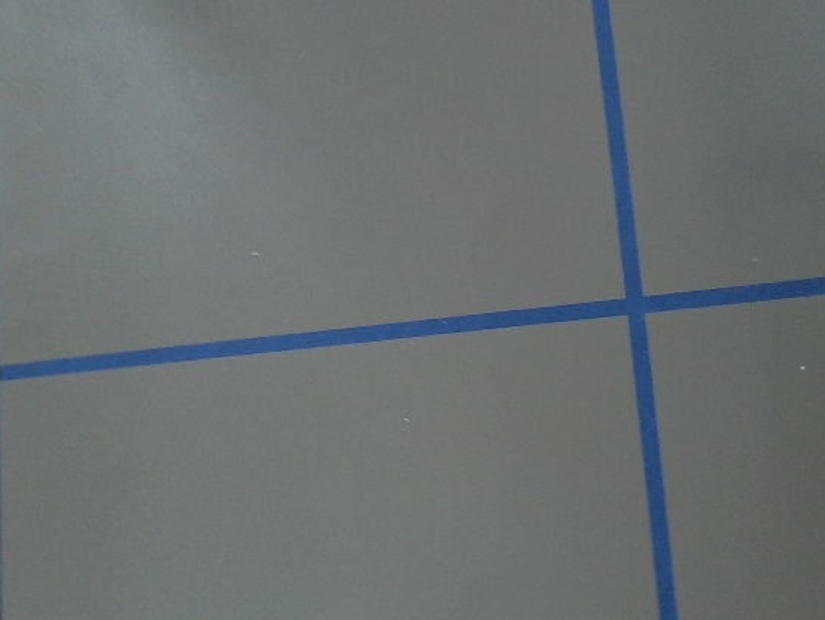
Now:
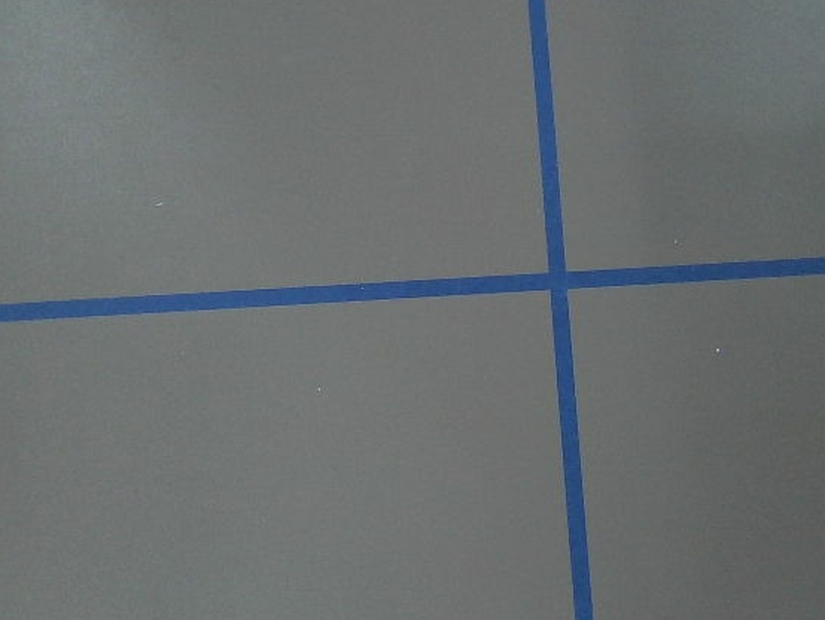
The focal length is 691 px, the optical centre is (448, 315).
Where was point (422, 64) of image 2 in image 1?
[490, 104]
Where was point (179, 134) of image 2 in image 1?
[269, 188]
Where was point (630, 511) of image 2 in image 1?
[718, 532]
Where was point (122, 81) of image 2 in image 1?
[217, 142]
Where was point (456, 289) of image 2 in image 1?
[534, 319]
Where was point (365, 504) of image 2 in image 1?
[456, 527]
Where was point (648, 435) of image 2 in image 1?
[733, 456]
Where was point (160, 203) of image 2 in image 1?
[256, 252]
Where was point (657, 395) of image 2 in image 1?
[741, 416]
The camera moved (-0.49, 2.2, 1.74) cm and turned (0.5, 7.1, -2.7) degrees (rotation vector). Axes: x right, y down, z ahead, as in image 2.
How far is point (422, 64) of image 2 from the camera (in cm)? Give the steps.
Same point in image 1: (490, 104)
Lens distortion: small
Corrected for the turn = (490, 104) rotated by (-0.5, -7.1, 2.7) degrees = (414, 111)
Parallax in y = 111 − 64 = 47 px
Pixels from centre = 111 − 315 = -204 px
Depth = (focal length × move down − pixels from centre × move ahead) ÷ parallax = (691 × 2.2 − (-204) × 1.74) ÷ 47 = (1520.2 − (-354.96)) ÷ 47 = 1875.16 ÷ 47 = 39.9 cm
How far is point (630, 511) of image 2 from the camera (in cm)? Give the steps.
Same point in image 1: (718, 532)
Lens distortion: small
Corrected for the turn = (718, 532) rotated by (-0.5, -7.1, 2.7) degrees = (614, 540)
Parallax in y = 540 − 511 = 29 px
Pixels from centre = 540 − 315 = 225 px
Depth = (focal length × move down − pixels from centre × move ahead) ÷ parallax = (691 × 2.2 − 225 × 1.74) ÷ 29 = (1520.2 − 391.5) ÷ 29 = 1128.7 ÷ 29 = 38.9 cm
